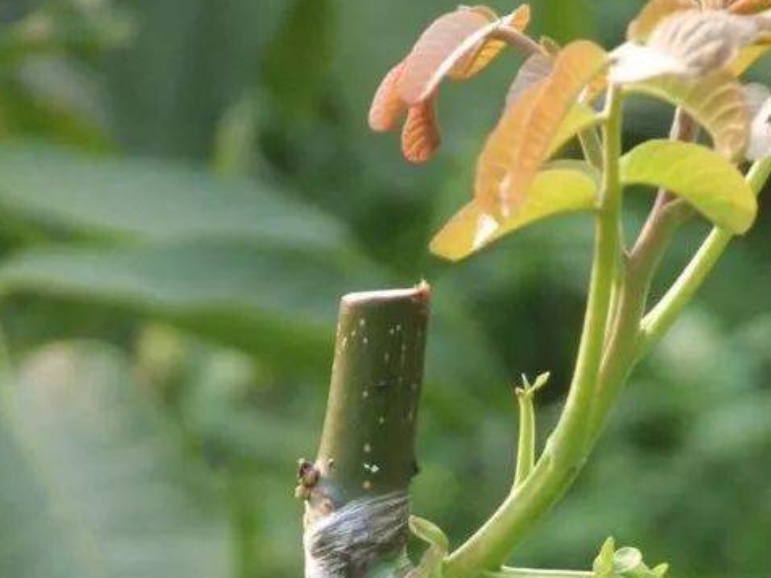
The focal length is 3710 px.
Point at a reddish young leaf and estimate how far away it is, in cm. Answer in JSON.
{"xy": [532, 128], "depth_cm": 67.5}
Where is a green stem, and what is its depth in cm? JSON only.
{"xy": [579, 391], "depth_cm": 69.9}
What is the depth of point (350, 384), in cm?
70.0
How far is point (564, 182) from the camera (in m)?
0.704
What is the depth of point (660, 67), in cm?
66.1
